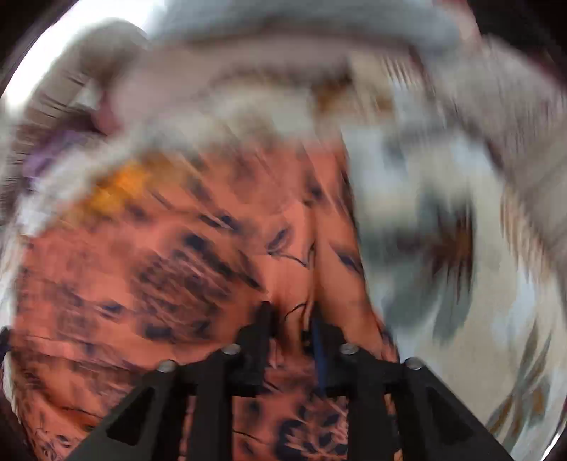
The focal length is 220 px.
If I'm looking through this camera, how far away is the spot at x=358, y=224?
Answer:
17.4 cm
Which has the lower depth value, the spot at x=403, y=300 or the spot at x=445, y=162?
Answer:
the spot at x=403, y=300
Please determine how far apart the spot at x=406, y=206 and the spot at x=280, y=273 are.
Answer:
13.4 cm
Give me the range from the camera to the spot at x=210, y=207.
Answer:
17.3 cm
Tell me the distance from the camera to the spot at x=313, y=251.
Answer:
14.5 cm
